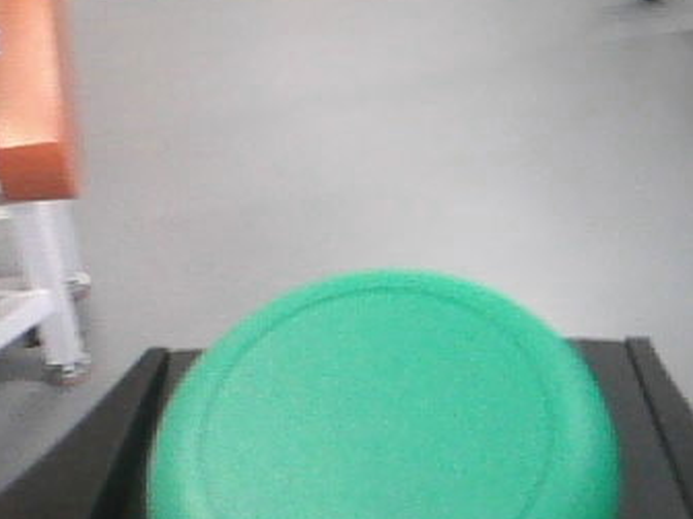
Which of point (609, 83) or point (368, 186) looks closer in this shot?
point (368, 186)

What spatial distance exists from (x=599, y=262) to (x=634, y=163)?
329mm

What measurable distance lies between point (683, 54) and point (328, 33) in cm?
84.9

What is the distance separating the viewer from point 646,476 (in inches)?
3.73

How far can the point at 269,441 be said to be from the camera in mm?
86

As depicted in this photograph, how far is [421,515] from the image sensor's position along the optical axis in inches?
3.22

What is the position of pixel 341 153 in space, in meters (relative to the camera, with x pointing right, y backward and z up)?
(-0.011, -2.032, 0.213)

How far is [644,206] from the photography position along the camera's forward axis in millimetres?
1856

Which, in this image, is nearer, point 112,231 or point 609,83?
point 112,231

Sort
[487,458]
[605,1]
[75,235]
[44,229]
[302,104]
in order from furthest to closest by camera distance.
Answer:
[605,1] > [302,104] > [75,235] > [44,229] > [487,458]

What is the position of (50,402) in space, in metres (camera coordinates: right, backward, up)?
(-0.428, -1.538, -0.205)

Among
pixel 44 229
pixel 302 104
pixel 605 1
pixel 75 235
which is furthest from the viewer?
pixel 605 1

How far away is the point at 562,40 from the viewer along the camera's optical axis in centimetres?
239.6

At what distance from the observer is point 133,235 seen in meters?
1.84

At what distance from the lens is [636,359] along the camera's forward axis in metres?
0.11

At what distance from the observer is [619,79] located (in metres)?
2.24

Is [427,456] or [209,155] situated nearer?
[427,456]

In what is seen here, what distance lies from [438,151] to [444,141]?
0.130 feet

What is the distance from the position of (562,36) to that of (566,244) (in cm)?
83.0

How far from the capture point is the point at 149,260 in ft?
5.87

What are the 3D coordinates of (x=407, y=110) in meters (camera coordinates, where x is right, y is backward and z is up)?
(0.129, -2.158, 0.320)

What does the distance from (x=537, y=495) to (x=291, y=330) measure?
27mm

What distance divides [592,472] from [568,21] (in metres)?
2.53
